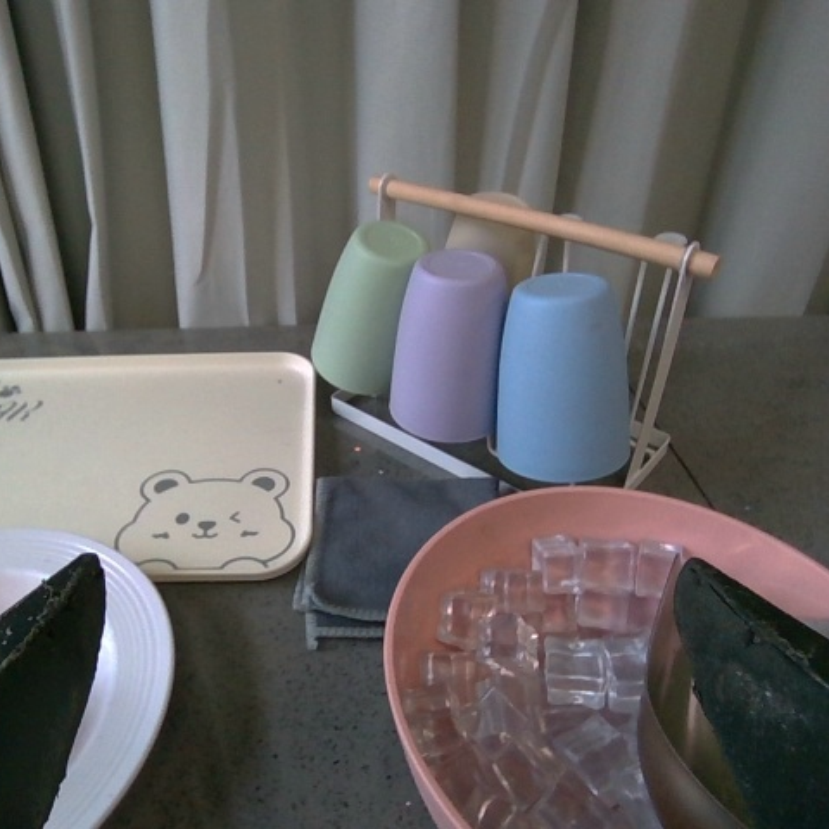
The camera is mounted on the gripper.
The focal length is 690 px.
<question>Give the lateral move that would center the gripper on the cream bear tray located at x=173, y=458. Report lengths in mm. Leave out the unit. Count right as positive.</question>
<answer>-127</answer>
<question>depth from camera for the cream bear tray located at x=173, y=458
Report lengths in mm. Leave out the unit.</question>
<answer>510</answer>
